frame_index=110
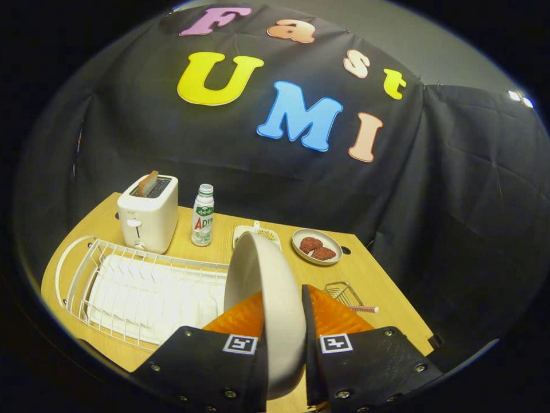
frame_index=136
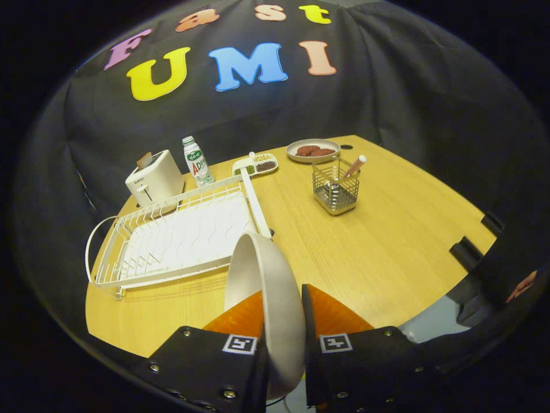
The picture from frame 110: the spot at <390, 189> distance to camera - 39.2 inches
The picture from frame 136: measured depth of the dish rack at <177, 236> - 16.2 inches
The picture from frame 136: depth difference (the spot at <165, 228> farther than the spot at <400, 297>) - 9.7 inches
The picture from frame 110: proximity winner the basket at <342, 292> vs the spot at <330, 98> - The basket at <342, 292>
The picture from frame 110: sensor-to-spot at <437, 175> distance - 28.4 inches
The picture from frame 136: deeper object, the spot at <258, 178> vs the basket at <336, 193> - The spot at <258, 178>
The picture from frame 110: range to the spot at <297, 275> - 19.8 inches
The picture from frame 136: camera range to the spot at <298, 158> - 24.0 inches
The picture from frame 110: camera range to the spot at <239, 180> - 31.4 inches
